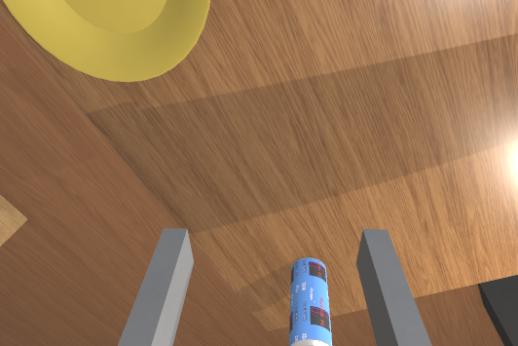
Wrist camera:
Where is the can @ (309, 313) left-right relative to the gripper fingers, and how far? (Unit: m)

right 0.045 m

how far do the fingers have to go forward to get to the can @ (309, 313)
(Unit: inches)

6.1 in

